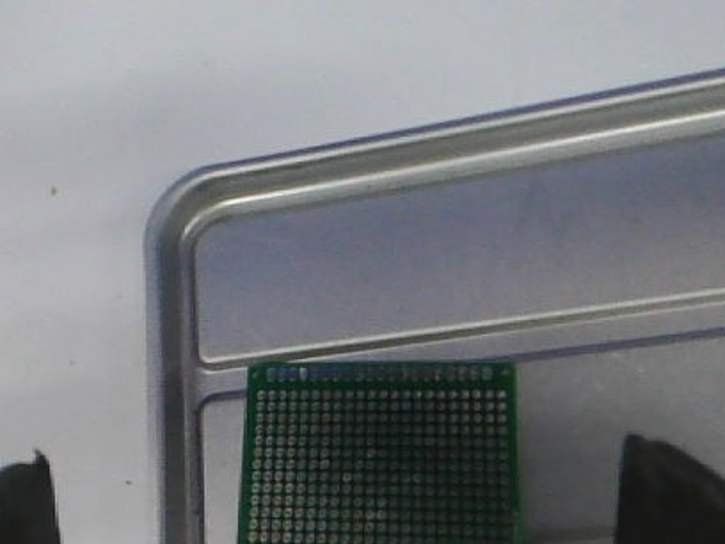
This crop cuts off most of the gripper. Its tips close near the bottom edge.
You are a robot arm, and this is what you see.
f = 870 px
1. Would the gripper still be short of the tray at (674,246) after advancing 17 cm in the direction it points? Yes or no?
No.
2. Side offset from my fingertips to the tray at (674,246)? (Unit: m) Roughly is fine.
right 0.07
